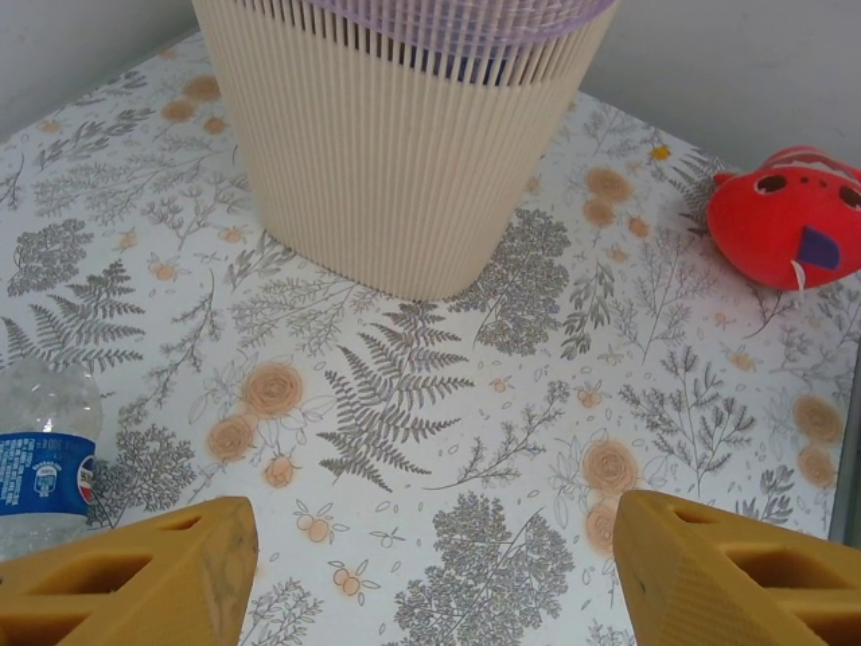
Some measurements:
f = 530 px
Panning which way, right or left, would bring the blue label at pixel (41,464) through the centre of the view before it exits?
A) right
B) left
B

Would the red toy at pixel (787,216) need a longer hook than the blue label at pixel (41,464) to pull it in to the camera?
A) yes
B) no
A

Treated as a south-up map, would the red toy at pixel (787,216) lie to the north of the blue label at pixel (41,464)?
A) no
B) yes
A

Should someone who says the blue label at pixel (41,464) appears right of the gripper in the wrist camera view be corrected?
A) yes
B) no
A

A graduated filter darkens the photo progressively toward its top edge. Which of the blue label at pixel (41,464) or the red toy at pixel (787,216) gets darkened more?
A) the blue label
B) the red toy
B

